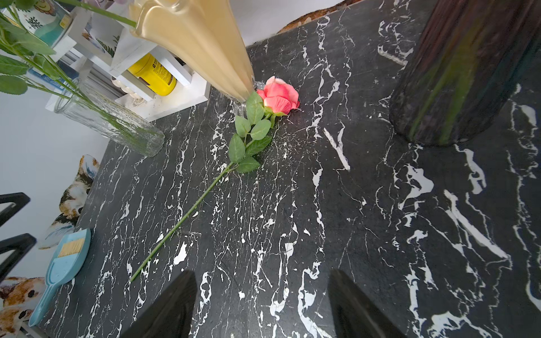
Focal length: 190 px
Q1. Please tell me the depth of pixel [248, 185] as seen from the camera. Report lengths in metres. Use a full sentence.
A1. The distance between the lens and pixel [248, 185] is 0.35 metres.

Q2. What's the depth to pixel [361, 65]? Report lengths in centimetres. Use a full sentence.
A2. In camera coordinates, pixel [361, 65] has a depth of 33 centimetres.

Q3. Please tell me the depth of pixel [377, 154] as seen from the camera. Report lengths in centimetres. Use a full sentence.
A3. Along the camera's viewing axis, pixel [377, 154] is 27 centimetres out.

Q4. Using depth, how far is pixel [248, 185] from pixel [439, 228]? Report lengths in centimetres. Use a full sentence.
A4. A string stretched from pixel [248, 185] to pixel [439, 228] would measure 27 centimetres.

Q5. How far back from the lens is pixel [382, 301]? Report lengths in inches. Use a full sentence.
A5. In this image, the depth of pixel [382, 301] is roughly 3 inches.

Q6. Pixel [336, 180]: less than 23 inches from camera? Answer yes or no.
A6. yes

